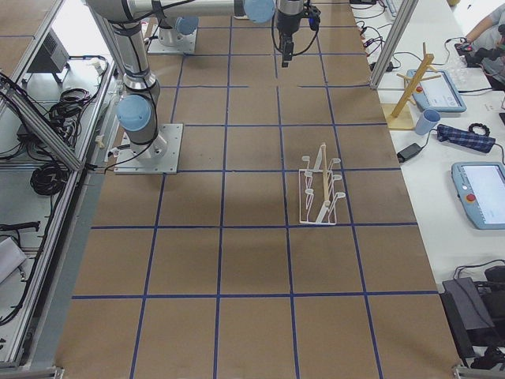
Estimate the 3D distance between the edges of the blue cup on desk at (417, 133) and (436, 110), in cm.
12.4
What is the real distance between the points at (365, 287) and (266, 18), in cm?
85.1
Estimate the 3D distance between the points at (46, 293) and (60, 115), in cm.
123.7
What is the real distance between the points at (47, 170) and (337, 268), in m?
1.95
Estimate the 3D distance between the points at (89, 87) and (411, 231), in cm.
247.7
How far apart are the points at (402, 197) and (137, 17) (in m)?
1.05
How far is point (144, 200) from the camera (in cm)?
111.9
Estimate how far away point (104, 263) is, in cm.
100.0
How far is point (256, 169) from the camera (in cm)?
118.0
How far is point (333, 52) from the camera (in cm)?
154.8
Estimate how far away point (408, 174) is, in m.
1.25
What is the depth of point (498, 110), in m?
1.43
